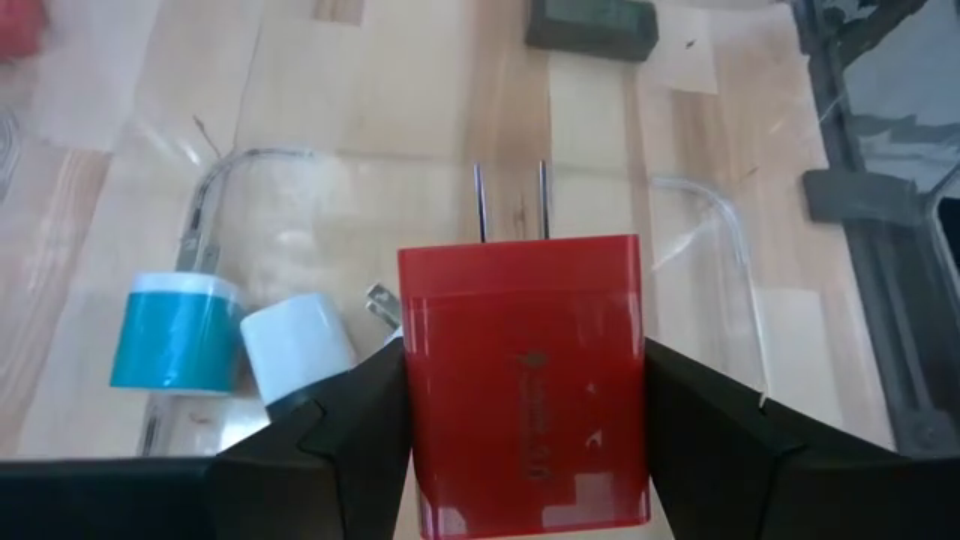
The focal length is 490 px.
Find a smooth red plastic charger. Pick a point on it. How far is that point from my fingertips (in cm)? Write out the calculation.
Where the fingertips would meet: pixel (528, 359), depth ≈ 11.0 cm
Smooth red plastic charger: pixel (524, 381), depth ≈ 8.8 cm
Ahead = object depth - fingertip depth = 8.8 - 11.0 = -2.2 cm
Right of the fingertips ≈ -0.3 cm
Down from the fingertips ≈ 0.0 cm
Distance = √(ahead² + right² + down²) = √((-2.2)² + (-0.3)² + 0.0²) = 2.2 cm
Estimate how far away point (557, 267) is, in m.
0.09
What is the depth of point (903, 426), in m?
0.20
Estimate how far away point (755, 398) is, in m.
0.07
